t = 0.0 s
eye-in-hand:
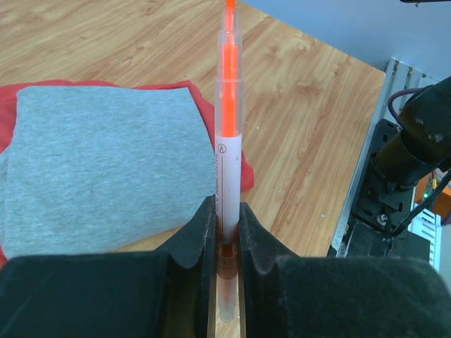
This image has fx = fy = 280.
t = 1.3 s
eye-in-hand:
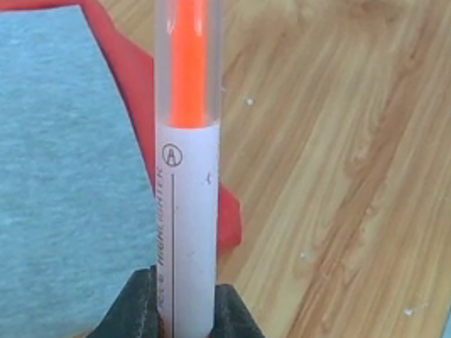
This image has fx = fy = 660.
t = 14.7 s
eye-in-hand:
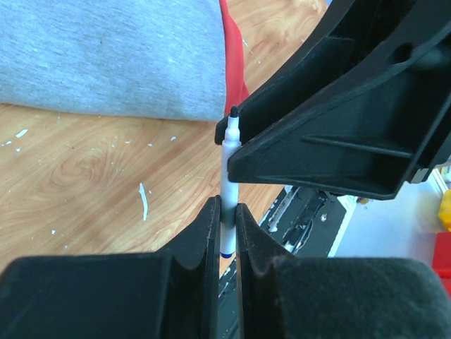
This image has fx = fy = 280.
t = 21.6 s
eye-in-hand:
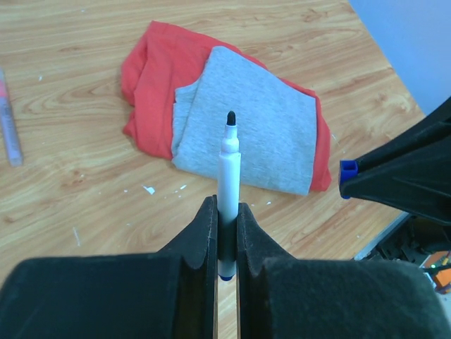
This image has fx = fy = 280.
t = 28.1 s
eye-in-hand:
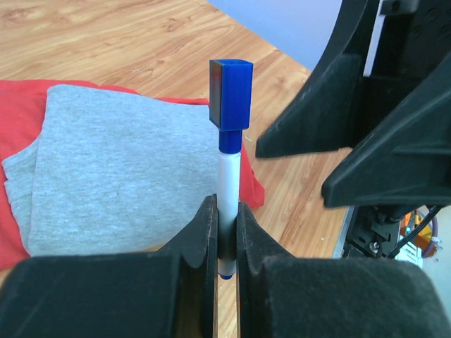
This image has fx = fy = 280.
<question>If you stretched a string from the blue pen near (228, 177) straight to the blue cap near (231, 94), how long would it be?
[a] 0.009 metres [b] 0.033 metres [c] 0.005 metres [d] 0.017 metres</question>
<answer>[b]</answer>
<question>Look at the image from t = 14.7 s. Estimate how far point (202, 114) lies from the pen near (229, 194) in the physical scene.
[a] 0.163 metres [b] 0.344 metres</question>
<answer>[a]</answer>
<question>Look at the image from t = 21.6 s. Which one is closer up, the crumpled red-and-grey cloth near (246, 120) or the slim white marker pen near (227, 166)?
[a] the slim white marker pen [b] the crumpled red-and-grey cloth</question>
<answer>[a]</answer>
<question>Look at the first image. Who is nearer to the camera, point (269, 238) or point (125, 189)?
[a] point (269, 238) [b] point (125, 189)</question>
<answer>[a]</answer>
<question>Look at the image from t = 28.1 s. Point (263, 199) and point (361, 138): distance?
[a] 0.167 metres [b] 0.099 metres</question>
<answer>[a]</answer>
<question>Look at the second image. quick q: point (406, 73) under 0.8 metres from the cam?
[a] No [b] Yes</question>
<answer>[b]</answer>
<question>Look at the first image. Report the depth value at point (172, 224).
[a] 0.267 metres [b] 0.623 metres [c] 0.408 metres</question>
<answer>[a]</answer>
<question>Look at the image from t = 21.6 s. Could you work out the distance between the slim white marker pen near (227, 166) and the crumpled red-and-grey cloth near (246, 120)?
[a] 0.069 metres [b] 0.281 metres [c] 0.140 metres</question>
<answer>[b]</answer>
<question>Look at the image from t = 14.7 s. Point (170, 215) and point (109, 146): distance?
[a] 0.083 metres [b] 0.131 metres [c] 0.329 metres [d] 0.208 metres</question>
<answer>[a]</answer>
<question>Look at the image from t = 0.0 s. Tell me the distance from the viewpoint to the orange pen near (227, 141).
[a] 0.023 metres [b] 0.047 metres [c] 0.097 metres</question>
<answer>[c]</answer>
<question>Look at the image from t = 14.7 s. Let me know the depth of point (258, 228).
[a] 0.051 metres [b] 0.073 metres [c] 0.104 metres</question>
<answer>[c]</answer>
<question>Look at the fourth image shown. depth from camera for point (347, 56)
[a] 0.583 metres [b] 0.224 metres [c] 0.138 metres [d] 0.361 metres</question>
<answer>[a]</answer>
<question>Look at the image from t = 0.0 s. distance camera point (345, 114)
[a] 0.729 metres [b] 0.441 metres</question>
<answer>[b]</answer>
